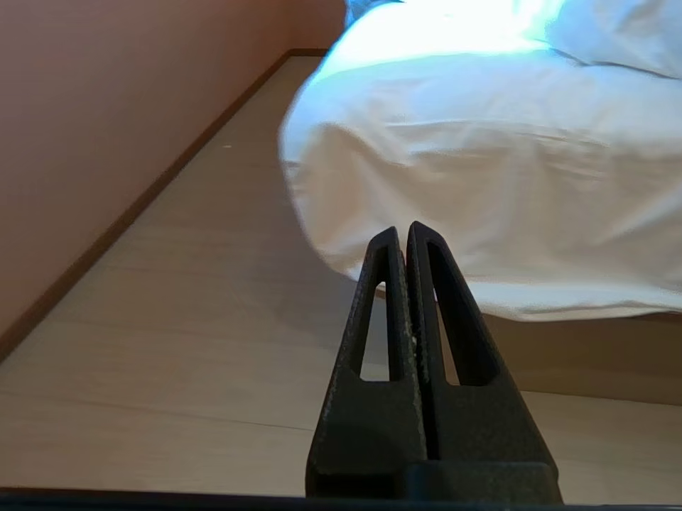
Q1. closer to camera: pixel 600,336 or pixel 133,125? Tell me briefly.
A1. From the camera's viewpoint, the closer of pixel 600,336 and pixel 133,125 is pixel 600,336.

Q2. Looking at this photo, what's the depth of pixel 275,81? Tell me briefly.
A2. From where the picture was taken, pixel 275,81 is about 2202 millimeters away.

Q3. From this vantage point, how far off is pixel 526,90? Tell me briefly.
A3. Looking through the camera, pixel 526,90 is about 556 millimeters away.

